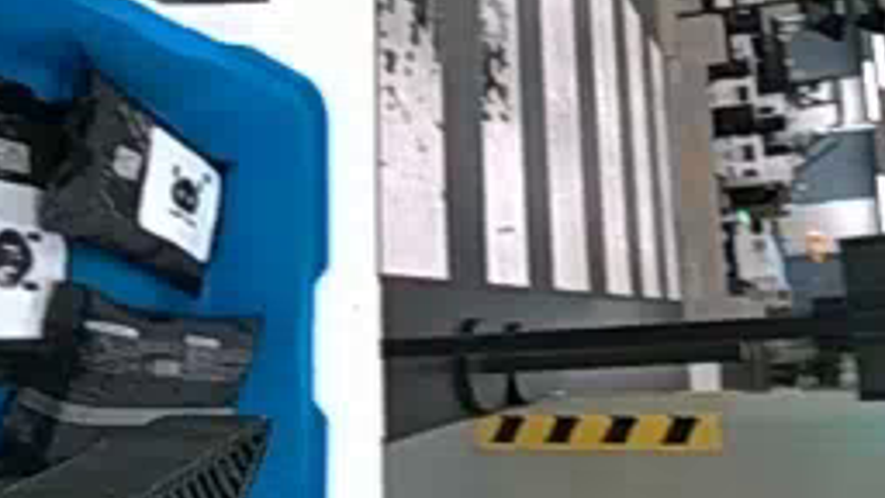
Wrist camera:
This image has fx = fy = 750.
Please work out how wide the black packet seen at (133, 198) is. (in centimetres)
=> ~6.9 centimetres
